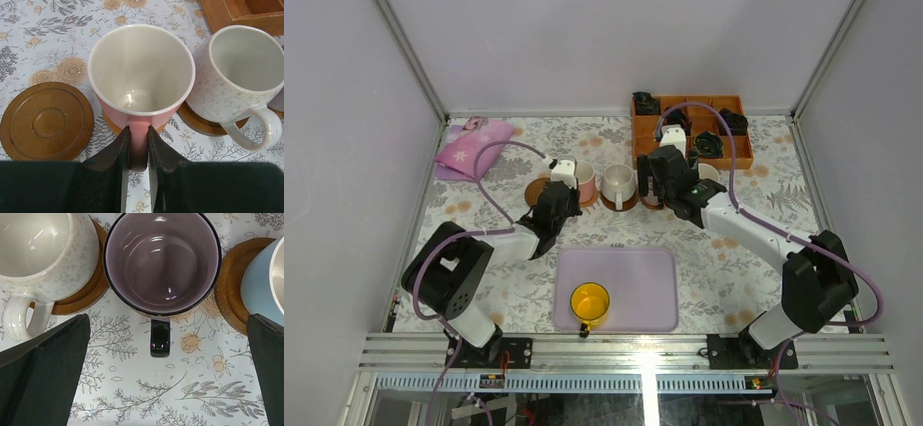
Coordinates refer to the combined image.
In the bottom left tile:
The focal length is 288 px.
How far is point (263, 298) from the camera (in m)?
0.214
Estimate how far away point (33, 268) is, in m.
0.277
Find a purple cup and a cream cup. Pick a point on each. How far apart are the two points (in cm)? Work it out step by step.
Purple cup: pixel (162, 257), depth ≈ 29.6 cm
Cream cup: pixel (28, 238), depth ≈ 27.3 cm
Offset across the image ≈ 12.9 cm
Depth offset = 29.6 − 27.3 = 2.3 cm
Straight-line distance = √(offset across the image² + depth offset²) = √(12.9² + 2.3²) = 13.1 cm
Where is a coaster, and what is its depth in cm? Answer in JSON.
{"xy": [83, 296], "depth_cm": 28.7}
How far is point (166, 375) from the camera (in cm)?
29.4
